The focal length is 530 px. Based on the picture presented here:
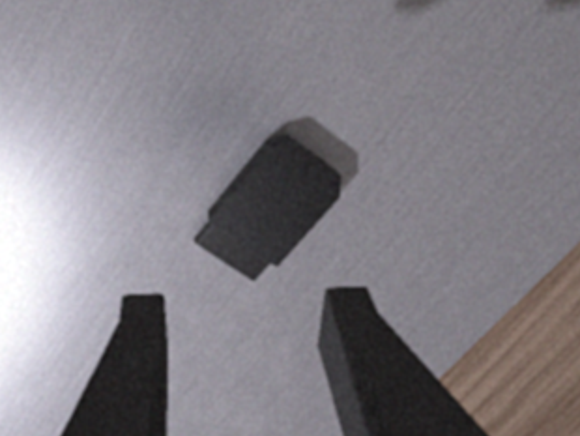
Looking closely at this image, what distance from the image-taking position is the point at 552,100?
18.7cm

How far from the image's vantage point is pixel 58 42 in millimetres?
150

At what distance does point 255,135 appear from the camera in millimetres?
174

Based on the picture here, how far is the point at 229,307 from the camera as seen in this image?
0.656 ft

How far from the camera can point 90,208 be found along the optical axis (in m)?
0.17

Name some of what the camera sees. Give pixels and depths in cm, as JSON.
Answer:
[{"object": "plug", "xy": [270, 206], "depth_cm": 17.6}]

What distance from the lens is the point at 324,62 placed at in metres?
0.17
